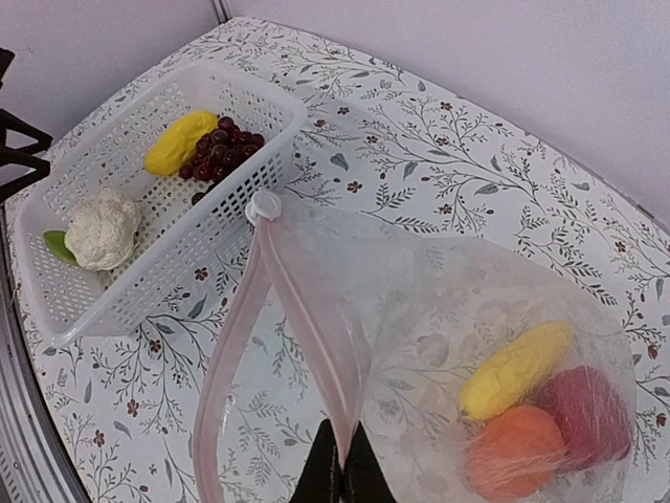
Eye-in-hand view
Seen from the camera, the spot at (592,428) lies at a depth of 192 mm.
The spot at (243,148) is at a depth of 378 mm.
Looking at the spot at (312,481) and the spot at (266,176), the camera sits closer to the spot at (312,481).
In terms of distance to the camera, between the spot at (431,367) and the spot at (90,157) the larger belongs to the spot at (90,157).
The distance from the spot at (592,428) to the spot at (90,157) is 610 mm.
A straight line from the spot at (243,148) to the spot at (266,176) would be 58 mm long.
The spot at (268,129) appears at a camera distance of 394 mm.
